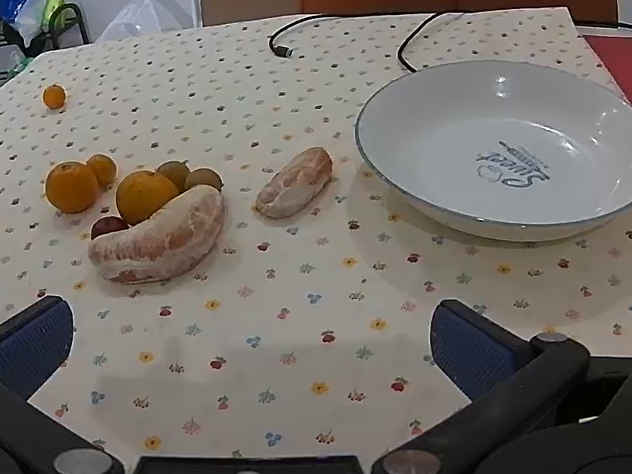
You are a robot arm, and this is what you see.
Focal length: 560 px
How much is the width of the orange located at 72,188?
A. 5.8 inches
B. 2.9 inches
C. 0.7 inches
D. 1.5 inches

D

